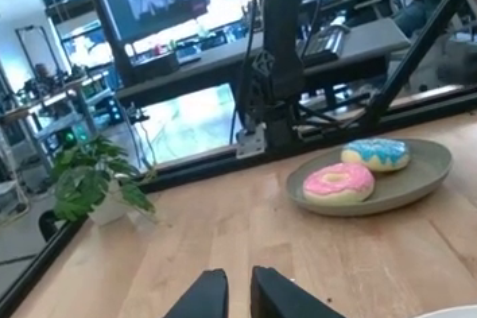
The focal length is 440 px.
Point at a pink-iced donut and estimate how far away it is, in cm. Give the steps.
Position in the image: (341, 185)
Opposite edges: (303, 183), (373, 183)
Apparent size = 373 − 303 = 70 px
True size ≈ 7.8 cm
Depth = focal length × true size / apparent size = 440 × 7.8 / 70 = 49.0 cm
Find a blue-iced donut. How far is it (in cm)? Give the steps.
Position in the image: (380, 152)
Opposite edges: (341, 155), (408, 155)
Apparent size = 408 − 341 = 67 px
True size ≈ 7.4 cm
Depth = focal length × true size / apparent size = 440 × 7.4 / 67 = 48.6 cm
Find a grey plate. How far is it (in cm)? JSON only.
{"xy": [403, 185], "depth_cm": 47.6}
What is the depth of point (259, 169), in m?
0.683
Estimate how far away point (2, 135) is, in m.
3.638
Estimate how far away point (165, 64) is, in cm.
113.6
